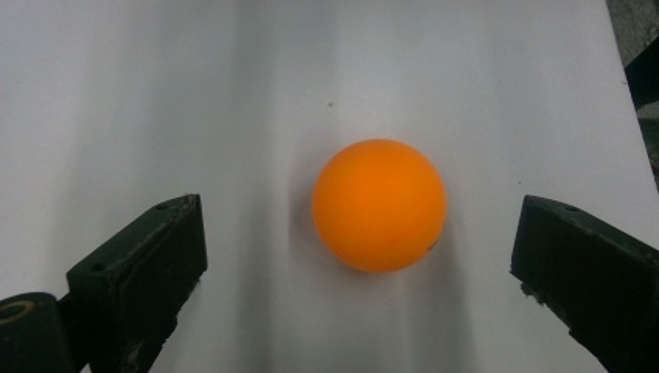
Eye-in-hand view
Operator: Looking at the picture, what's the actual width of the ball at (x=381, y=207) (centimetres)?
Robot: 3.8
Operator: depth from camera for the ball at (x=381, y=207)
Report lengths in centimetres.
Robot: 8.9
